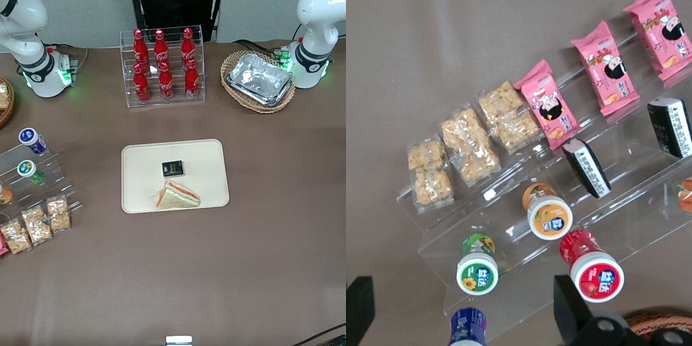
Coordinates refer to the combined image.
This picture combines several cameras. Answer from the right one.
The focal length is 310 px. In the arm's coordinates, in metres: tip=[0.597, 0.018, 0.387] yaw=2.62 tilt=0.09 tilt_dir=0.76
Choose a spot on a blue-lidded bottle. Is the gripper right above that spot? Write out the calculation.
Blue-lidded bottle: pixel (465, 335)
Going straight down, the gripper lands at: (485, 160)
Error right in the image ≈ -0.026 m
Error up in the image ≈ -0.196 m
Image right, in the arm's axes = (cos(yaw), sin(yaw)) = (cos(2.62), sin(2.62)) = (-0.867, 0.498)
Image up, in the arm's axes = (-sin(yaw), cos(yaw)) = (-0.498, -0.867)
Move = error right · image right + error up · image up = -0.026 · (-0.867, 0.498) + (-0.196) · (-0.498, -0.867) = (0.120, 0.157) m
Goal = tip + move = (0.597, 0.018) + (0.120, 0.157) = (0.717, 0.175) m
Length of the move = √(0.120² + 0.157²) = 0.198 m
Lined up (within 0.02 m)? 0.198 ≥ 0.02, so no
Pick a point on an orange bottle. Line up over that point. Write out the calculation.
Orange bottle: pixel (548, 213)
Going straight down, the gripper lands at: (485, 160)
Error right in the image ≈ 0.081 m
Error up in the image ≈ -0.050 m
Image right, in the arm's axes = (cos(yaw), sin(yaw)) = (cos(2.62), sin(2.62)) = (-0.867, 0.498)
Image up, in the arm's axes = (-sin(yaw), cos(yaw)) = (-0.498, -0.867)
Move = error right · image right + error up · image up = 0.081 · (-0.867, 0.498) + (-0.050) · (-0.498, -0.867) = (-0.045, 0.084) m
Goal = tip + move = (0.597, 0.018) + (-0.045, 0.084) = (0.552, 0.102) m
Length of the move = √((-0.045)² + 0.084²) = 0.095 m
Lined up already (within 0.02 m)? 0.095 ≥ 0.02, so no
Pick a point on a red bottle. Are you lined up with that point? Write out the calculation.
Red bottle: pixel (594, 271)
Going straight down, the gripper lands at: (485, 160)
Error right in the image ≈ 0.122 m
Error up in the image ≈ -0.095 m
Image right, in the arm's axes = (cos(yaw), sin(yaw)) = (cos(2.62), sin(2.62)) = (-0.867, 0.498)
Image up, in the arm's axes = (-sin(yaw), cos(yaw)) = (-0.498, -0.867)
Move = error right · image right + error up · image up = 0.122 · (-0.867, 0.498) + (-0.095) · (-0.498, -0.867) = (-0.058, 0.143) m
Goal = tip + move = (0.597, 0.018) + (-0.058, 0.143) = (0.539, 0.161) m
Length of the move = √((-0.058)² + 0.143²) = 0.154 m
Lined up (within 0.02 m)? 0.154 ≥ 0.02, so no
